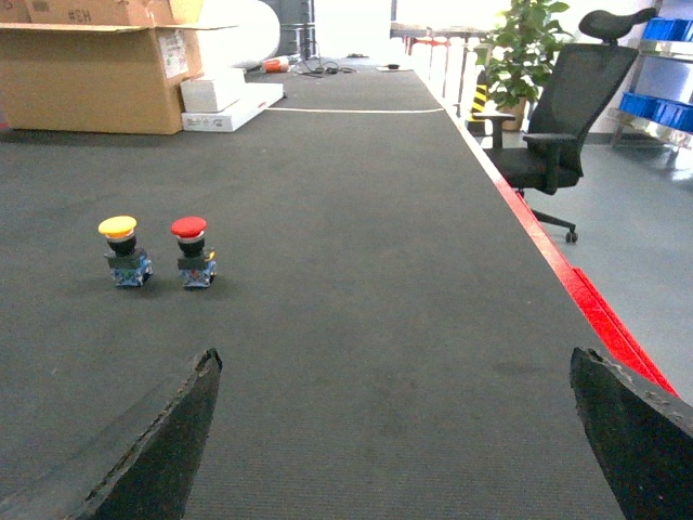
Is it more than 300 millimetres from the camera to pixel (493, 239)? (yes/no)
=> yes
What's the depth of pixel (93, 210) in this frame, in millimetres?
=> 717 millimetres
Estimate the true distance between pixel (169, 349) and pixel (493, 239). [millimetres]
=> 463 millimetres
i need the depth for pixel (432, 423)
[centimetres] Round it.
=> 35 centimetres
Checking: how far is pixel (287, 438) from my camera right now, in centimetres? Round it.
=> 34 centimetres
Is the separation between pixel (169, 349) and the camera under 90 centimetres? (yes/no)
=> yes
